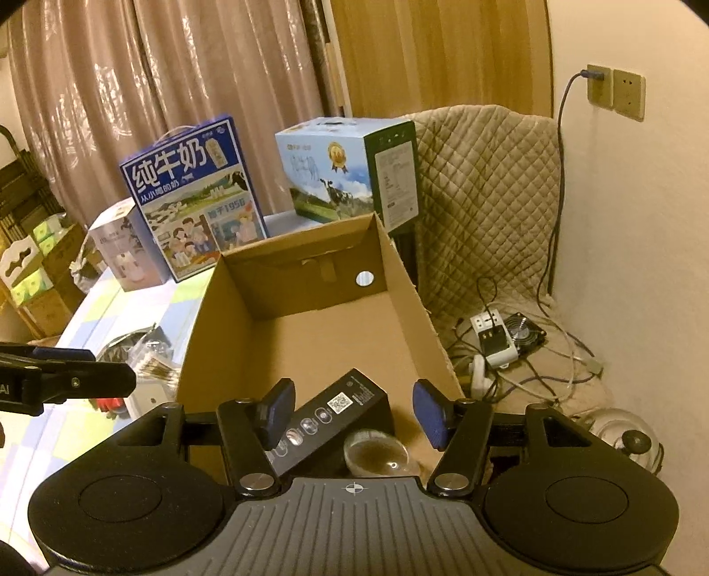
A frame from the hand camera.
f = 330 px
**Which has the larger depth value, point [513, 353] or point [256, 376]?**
Point [513, 353] is more distant.

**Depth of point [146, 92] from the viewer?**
I'd estimate 110.3 cm.

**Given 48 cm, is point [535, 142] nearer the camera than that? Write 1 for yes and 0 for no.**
0

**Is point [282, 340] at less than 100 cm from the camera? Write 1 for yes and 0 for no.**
1

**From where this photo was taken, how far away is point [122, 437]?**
6.4 cm.

